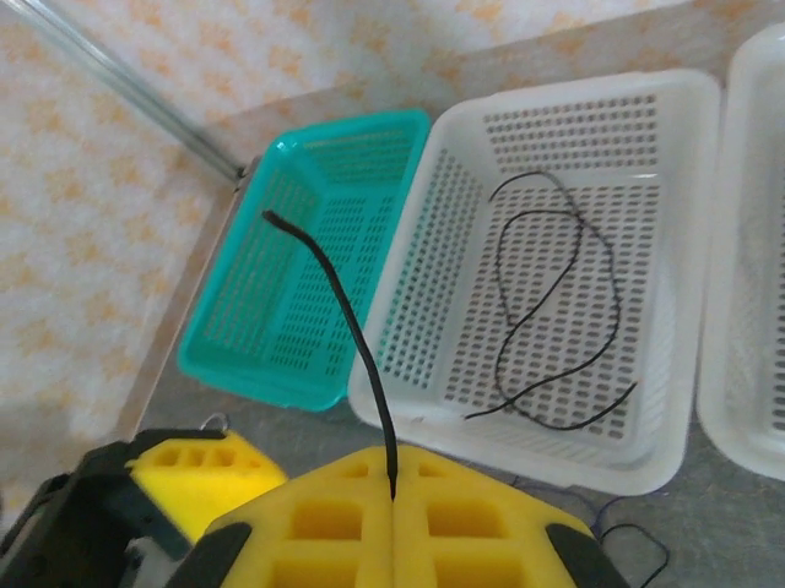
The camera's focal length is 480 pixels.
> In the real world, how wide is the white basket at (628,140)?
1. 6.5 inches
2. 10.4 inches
2
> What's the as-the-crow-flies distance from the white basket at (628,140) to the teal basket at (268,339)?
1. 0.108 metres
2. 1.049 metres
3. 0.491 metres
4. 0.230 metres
3
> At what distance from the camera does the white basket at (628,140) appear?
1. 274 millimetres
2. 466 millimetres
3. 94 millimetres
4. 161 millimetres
2
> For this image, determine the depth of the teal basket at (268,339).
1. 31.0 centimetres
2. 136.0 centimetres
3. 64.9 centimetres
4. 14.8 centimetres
3
